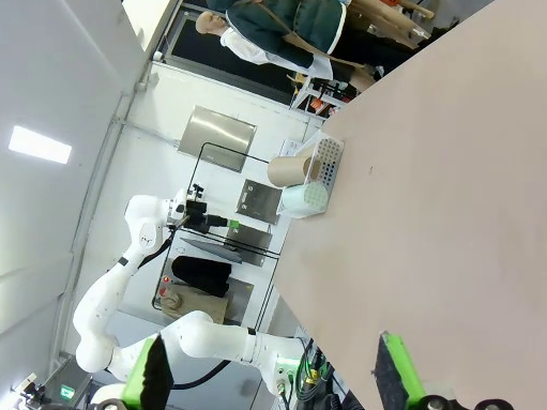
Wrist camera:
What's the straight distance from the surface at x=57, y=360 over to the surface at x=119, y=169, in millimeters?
2263mm.

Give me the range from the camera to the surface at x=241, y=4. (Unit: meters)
1.947m.

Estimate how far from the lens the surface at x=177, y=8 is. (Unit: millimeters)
4102mm.

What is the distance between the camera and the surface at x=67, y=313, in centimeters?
371.3cm.

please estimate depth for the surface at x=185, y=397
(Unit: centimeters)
389.9cm.

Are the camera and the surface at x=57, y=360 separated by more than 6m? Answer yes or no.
No.

